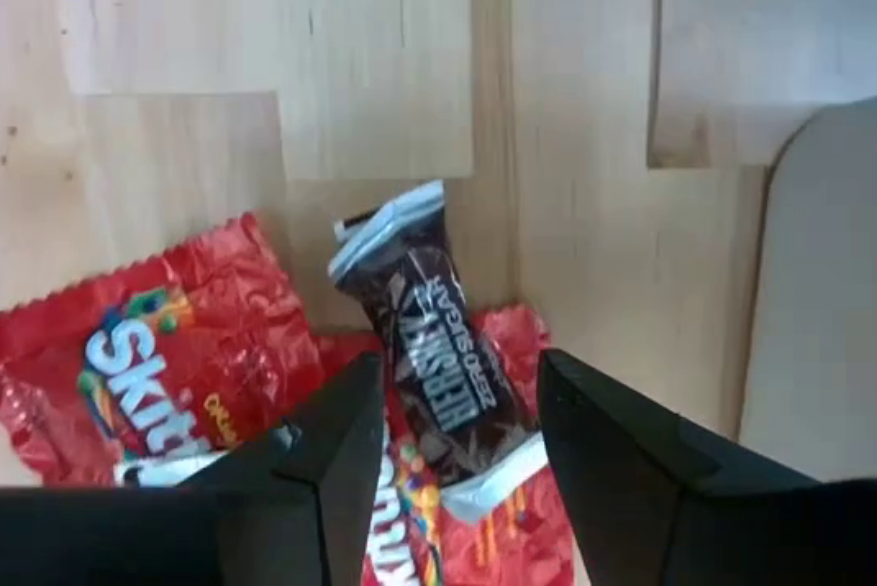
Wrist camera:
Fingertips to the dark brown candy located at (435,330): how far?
Roughly 1.4 centimetres.

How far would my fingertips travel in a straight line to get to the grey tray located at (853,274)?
I estimate 8.3 centimetres.

